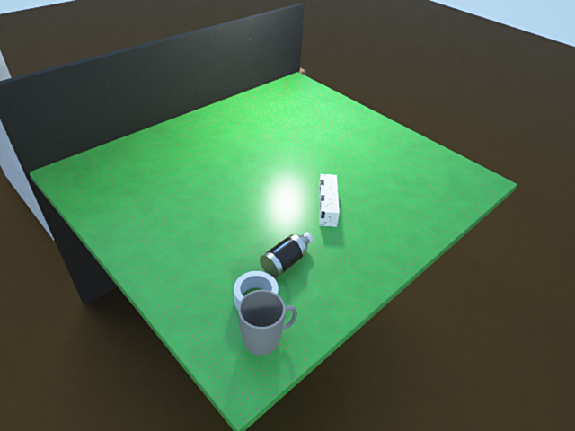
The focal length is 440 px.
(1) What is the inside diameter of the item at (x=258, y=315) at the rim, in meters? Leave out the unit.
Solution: 0.089
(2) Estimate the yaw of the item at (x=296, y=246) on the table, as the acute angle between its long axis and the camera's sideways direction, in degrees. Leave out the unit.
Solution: 47
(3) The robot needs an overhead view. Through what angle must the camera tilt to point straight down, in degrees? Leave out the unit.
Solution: 47
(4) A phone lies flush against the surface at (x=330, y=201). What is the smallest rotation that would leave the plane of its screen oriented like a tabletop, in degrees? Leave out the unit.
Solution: 0
